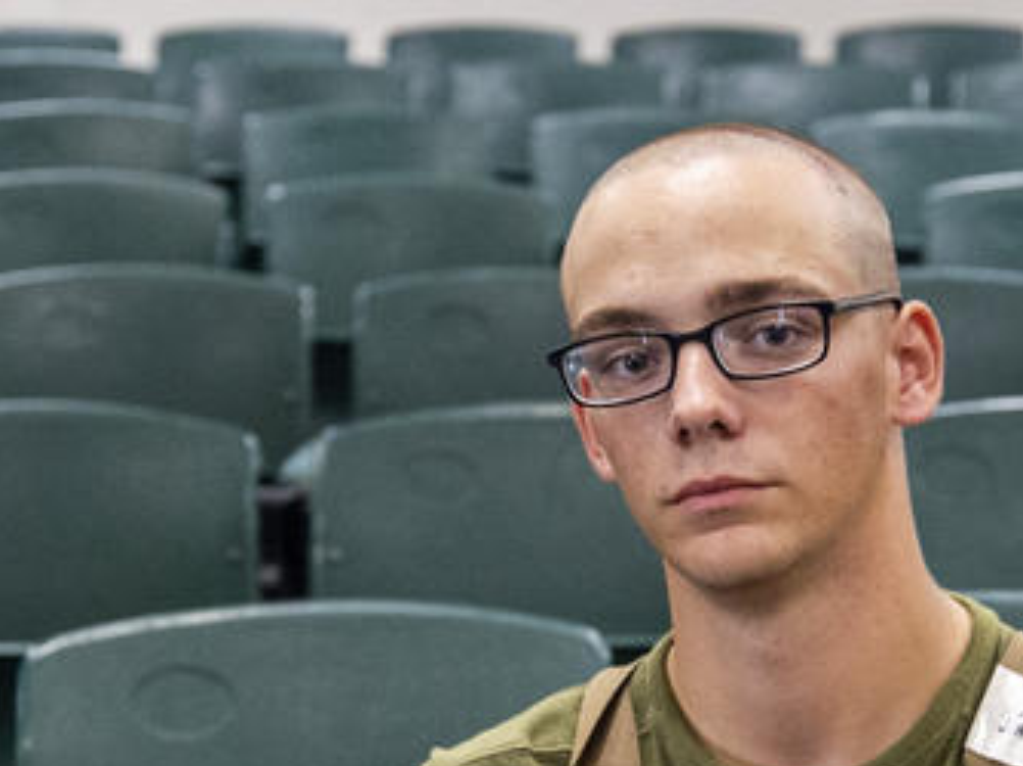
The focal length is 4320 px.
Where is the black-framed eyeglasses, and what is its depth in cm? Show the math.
Pixel: (724, 338)
Opposite edges: (558, 375), (902, 301)
Span in the image = sqrt((902 - 558)^2 + (375 - 301)^2) = 352 px
Actual span: about 16.6 cm
Distance = focal length * actual span / span in the image = 4320 * 16.6 / 352 = 203.7 cm
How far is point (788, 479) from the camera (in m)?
2.041
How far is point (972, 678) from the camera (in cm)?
211.8
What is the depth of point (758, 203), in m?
2.041
